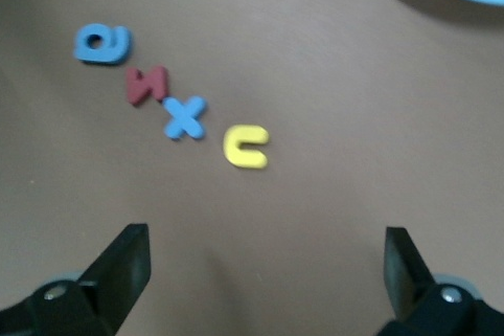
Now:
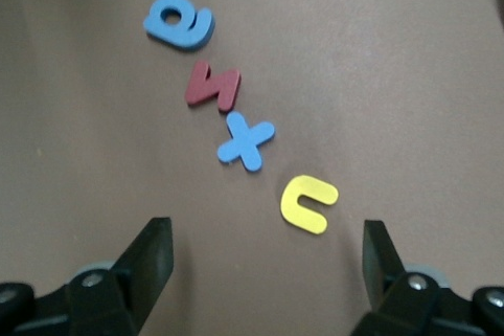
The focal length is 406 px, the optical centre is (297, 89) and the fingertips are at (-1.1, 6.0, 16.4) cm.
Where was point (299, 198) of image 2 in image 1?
[240, 145]
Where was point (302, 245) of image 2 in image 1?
[254, 181]
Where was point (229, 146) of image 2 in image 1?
[172, 124]
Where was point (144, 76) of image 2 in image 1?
[90, 95]
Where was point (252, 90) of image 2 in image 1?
[177, 76]
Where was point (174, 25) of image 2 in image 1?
[99, 48]
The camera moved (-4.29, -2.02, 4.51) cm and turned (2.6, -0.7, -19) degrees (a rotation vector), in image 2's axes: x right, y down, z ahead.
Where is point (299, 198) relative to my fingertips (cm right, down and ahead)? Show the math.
In image 1: (240, 145)
Lens distortion: small
Without the rotation = (240, 145) rotated by (-2.6, 0.7, 19) degrees = (226, 142)
Shift in x = 226 - 299 = -73 px
Pixels from centre = 226 - 297 = -71 px
Depth = (focal length * move right - pixels from centre * move ahead) / shift = (406 * (-4.29) - (-71) * 4.51) / (-73) = (-1741.74 - (-320.21)) / (-73) = -1421.53 / (-73) = 19.5 cm
Right of the camera = (x - centre x) * depth / focal length = (299 - 297) * 19.5 / 406 = 0.1 cm
Down from the camera = (y - centre y) * depth / focal length = (198 - 89) * 19.5 / 406 = 5.2 cm
Offset = (right, down, depth) - fingertips = (0.1, 5.2, 19.5) - (-1.1, 6.0, 16.4) = (1.2, -0.8, 3.1) cm
Would the fingertips close on that exact spot? no
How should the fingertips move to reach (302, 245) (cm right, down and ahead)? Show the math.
In image 1: (254, 181)
Lens distortion: small
Without the rotation = (254, 181) rotated by (-2.6, 0.7, 19) degrees = (228, 182)
Shift in x = 228 - 302 = -74 px
Pixels from centre = 228 - 297 = -69 px
Depth = (focal length * move right - pixels from centre * move ahead) / shift = (406 * (-4.29) - (-69) * 4.51) / (-74) = (-1741.74 - (-311.19)) / (-74) = -1430.55 / (-74) = 19.3 cm
Right of the camera = (x - centre x) * depth / focal length = (302 - 297) * 19.3 / 406 = 0.2 cm
Down from the camera = (y - centre y) * depth / focal length = (245 - 89) * 19.3 / 406 = 7.4 cm
Offset = (right, down, depth) - fingertips = (0.2, 7.4, 19.3) - (-1.1, 6.0, 16.4) = (1.3, 1.4, 2.9) cm
Would the fingertips close on that exact spot? no
